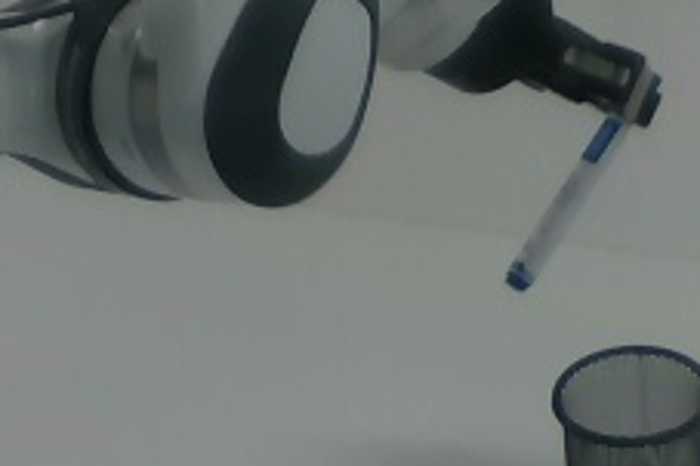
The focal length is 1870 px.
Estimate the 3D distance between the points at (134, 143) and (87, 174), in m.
0.055
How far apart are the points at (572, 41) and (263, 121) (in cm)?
21.9
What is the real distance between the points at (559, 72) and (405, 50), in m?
0.097
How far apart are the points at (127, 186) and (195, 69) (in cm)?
9.5
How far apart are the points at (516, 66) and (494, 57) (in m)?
0.016
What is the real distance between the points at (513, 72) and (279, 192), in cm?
17.4
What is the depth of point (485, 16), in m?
0.884
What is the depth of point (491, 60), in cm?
90.0
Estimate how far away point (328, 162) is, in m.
0.799
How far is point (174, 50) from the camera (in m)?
0.773
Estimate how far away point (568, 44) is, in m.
0.925
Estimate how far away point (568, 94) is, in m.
0.961
